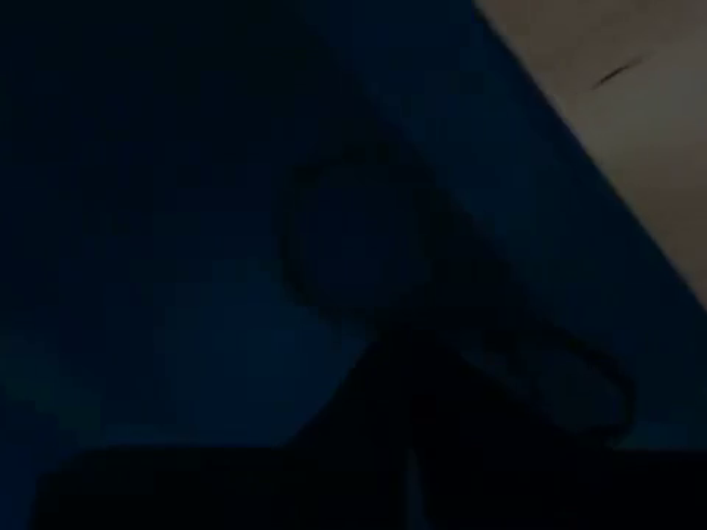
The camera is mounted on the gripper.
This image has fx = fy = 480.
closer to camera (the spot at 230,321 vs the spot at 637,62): The spot at 637,62
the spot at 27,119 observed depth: 10 cm
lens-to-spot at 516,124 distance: 9 cm
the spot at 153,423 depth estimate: 12 cm
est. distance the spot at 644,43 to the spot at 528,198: 3 cm
